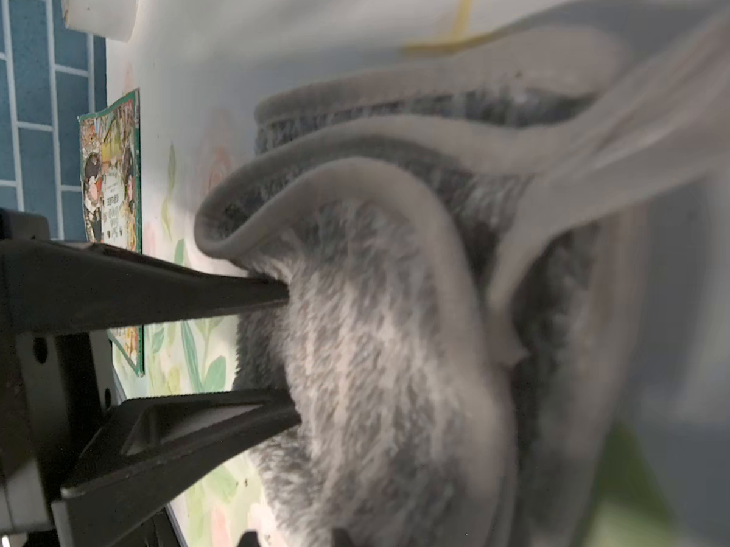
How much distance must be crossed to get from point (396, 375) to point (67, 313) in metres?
0.082

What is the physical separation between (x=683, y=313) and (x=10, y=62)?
0.580m

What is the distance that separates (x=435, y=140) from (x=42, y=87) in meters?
0.532

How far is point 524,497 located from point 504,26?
0.086 metres

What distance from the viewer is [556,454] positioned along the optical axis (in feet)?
0.269

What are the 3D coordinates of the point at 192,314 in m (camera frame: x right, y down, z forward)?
(-0.050, 0.011, 0.112)

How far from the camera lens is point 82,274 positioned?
0.301 ft

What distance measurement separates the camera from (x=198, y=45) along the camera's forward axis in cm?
21.0

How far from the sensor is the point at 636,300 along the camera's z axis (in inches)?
2.97

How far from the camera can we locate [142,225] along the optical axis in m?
0.314

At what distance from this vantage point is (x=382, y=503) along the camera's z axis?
0.333 feet

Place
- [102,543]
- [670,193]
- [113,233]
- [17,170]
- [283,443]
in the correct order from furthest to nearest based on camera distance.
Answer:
[17,170]
[113,233]
[283,443]
[102,543]
[670,193]

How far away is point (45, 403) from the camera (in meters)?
0.092

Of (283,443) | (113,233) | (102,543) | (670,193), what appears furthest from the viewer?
(113,233)

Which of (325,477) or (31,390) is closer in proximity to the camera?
(31,390)

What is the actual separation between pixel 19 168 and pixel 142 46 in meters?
0.269

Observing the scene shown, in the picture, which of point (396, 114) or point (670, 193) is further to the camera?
point (396, 114)

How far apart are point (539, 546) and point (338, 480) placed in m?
0.051

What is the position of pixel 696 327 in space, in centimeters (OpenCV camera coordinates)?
(4.8, 0.8, 7.2)

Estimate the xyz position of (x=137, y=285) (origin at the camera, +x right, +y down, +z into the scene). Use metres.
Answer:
(-0.061, 0.003, 0.101)

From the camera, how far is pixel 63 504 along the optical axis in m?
0.088

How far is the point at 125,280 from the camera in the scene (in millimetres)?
99
